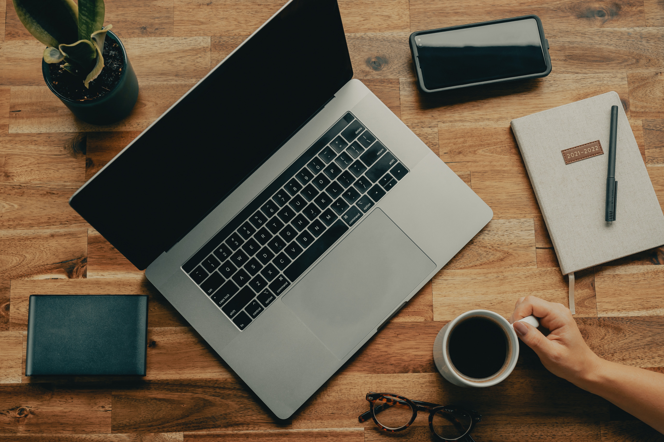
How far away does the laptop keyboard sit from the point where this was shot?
62.5 centimetres

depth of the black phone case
67.6 centimetres

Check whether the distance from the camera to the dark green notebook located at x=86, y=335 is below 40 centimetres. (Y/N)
N

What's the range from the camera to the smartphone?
67.6 centimetres

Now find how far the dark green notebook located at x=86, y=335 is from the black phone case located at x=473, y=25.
60.1 centimetres

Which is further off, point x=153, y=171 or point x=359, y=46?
point x=359, y=46

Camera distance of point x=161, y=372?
64.4 centimetres

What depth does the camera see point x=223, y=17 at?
69.1 centimetres

